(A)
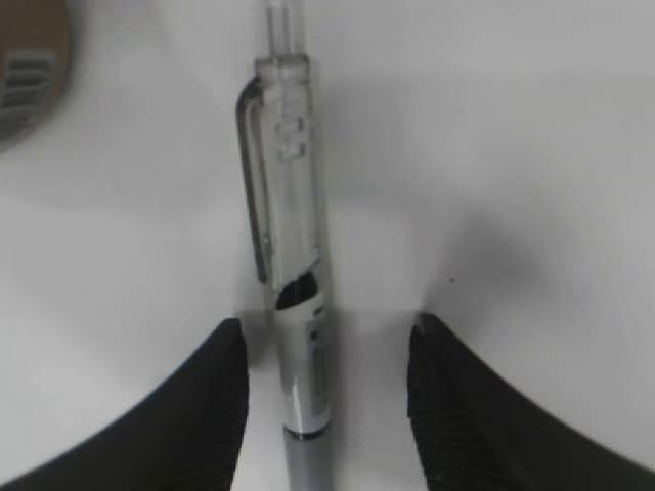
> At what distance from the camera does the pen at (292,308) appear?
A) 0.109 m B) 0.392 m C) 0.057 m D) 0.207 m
A
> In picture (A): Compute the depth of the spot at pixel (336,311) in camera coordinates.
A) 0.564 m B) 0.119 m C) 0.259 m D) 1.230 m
B
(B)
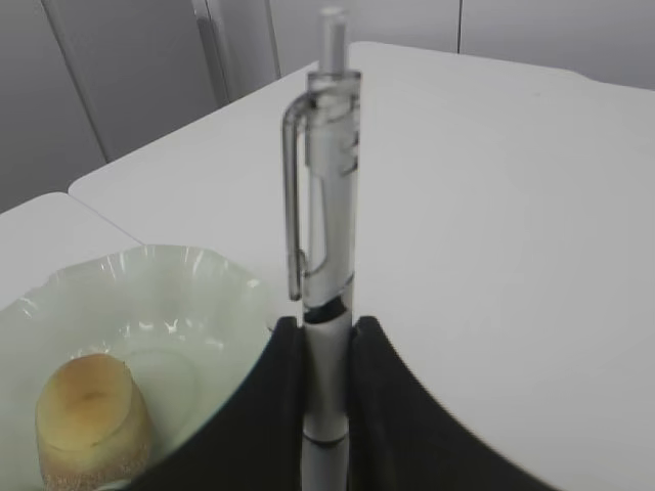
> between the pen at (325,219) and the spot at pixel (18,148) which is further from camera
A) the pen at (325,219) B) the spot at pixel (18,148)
B
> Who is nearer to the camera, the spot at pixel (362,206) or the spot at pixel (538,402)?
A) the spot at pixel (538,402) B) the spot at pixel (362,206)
A
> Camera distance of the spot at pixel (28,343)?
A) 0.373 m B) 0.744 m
A
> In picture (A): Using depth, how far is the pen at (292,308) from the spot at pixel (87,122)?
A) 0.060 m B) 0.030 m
A
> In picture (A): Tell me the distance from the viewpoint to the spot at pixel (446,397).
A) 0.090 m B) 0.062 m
A
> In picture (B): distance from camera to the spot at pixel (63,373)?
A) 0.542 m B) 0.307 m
B
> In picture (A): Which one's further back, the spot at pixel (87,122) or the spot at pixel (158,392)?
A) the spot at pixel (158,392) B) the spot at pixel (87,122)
B
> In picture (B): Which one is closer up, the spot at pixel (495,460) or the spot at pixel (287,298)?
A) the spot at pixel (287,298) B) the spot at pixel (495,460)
B
